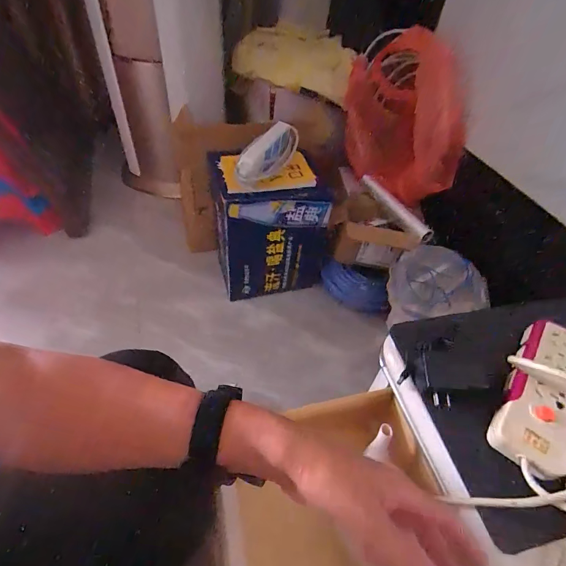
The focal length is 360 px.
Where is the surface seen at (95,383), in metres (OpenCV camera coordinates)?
(-0.138, 0.074, 0.263)

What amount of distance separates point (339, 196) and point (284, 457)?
648mm

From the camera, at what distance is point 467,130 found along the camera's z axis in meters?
0.87

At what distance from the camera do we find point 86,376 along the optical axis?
10.43 inches

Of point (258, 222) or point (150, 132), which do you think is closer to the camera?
point (258, 222)

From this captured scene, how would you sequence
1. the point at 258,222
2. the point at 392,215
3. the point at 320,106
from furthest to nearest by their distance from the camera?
the point at 320,106 > the point at 392,215 > the point at 258,222

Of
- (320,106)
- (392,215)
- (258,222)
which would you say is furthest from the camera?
(320,106)

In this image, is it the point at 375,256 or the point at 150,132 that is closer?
the point at 375,256

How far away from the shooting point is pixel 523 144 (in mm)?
785

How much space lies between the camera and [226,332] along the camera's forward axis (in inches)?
36.66

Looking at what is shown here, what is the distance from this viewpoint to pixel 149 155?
121.2 cm

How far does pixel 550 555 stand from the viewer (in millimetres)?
324

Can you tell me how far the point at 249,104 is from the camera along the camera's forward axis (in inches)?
41.70

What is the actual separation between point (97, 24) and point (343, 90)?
0.71 m

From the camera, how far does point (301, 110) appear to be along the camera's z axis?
1.13m

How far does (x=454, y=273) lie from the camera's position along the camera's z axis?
77.3cm

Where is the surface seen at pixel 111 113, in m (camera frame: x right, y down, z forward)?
(-0.562, -0.558, 1.171)

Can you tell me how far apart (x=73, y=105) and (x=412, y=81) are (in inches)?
41.94

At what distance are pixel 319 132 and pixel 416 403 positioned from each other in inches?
39.10

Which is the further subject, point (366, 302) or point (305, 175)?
point (366, 302)

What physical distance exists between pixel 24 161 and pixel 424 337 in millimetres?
1111

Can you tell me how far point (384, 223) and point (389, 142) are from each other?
0.36 meters

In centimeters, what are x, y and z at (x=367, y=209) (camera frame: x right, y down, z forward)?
(21.1, -18.2, 88.7)
